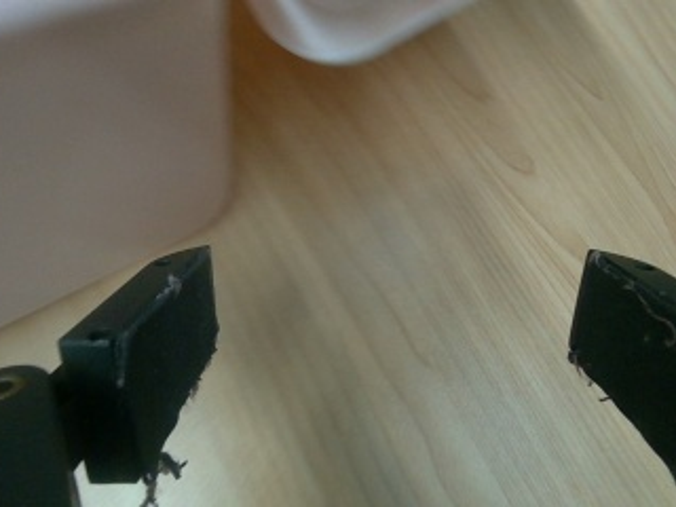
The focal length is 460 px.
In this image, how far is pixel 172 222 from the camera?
0.16 m

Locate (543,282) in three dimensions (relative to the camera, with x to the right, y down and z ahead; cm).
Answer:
(9.2, 1.3, 20.4)

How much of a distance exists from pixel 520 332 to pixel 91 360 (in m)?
0.17

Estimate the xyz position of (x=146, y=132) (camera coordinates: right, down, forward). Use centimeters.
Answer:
(-4.9, -3.1, 11.9)

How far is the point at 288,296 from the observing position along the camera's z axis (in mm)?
181

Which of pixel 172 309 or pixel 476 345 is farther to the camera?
pixel 476 345

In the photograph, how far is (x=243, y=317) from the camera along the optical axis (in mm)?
176

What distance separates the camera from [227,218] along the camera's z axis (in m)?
0.18

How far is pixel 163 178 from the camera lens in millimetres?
139

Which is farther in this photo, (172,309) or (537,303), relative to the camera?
(537,303)

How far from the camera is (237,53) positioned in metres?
0.20

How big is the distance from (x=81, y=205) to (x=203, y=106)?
4.4 centimetres

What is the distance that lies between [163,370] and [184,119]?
74mm

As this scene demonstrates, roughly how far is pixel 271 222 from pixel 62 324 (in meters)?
0.08

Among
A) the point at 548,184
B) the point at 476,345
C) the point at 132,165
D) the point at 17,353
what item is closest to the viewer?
the point at 132,165

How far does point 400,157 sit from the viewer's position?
205 mm

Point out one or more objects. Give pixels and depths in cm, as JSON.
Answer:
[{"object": "wooden table", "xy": [408, 263], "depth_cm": 19.4}]

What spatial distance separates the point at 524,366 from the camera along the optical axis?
192 millimetres
